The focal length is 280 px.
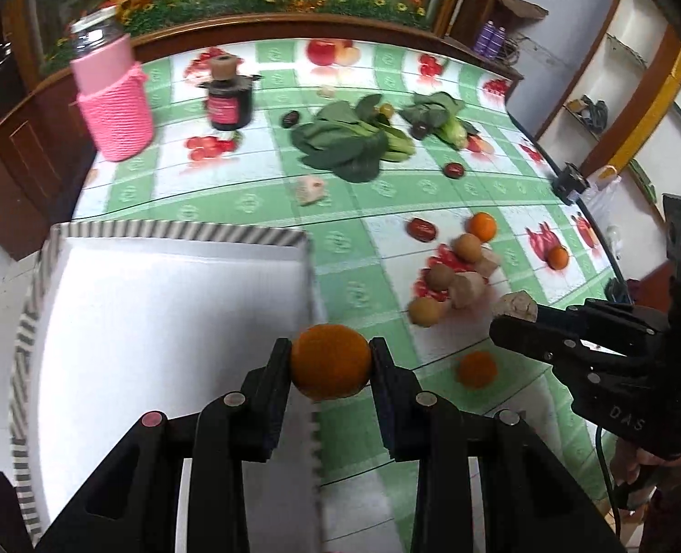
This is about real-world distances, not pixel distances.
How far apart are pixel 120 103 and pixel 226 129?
0.445 feet

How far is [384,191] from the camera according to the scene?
11.00 inches

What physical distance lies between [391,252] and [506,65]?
1693mm

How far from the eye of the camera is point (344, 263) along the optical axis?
0.23 metres

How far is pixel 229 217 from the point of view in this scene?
0.23m

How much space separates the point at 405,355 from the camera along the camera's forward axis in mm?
206

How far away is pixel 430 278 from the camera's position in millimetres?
231

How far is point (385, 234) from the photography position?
0.25 meters

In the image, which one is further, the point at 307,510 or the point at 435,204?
the point at 435,204

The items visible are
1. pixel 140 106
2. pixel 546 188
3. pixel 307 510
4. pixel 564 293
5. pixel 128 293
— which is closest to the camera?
pixel 307 510

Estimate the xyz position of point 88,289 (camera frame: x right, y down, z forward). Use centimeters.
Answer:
(-20.4, 1.1, 16.1)

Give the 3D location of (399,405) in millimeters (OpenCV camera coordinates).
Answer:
(18, 39, 78)

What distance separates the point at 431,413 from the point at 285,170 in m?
0.26

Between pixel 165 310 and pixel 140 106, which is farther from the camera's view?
pixel 140 106

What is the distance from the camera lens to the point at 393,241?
25.2cm

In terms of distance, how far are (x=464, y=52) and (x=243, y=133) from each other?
4.381 feet

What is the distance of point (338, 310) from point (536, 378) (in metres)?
0.21

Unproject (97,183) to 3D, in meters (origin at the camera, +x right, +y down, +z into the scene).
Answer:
(-0.275, -0.106, 0.218)

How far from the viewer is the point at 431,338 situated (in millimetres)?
216

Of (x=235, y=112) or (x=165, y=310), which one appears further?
(x=235, y=112)

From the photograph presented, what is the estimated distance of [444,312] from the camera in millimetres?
230

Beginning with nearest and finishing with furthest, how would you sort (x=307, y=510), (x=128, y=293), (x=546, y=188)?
(x=307, y=510), (x=128, y=293), (x=546, y=188)

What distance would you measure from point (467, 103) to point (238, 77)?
0.45 metres
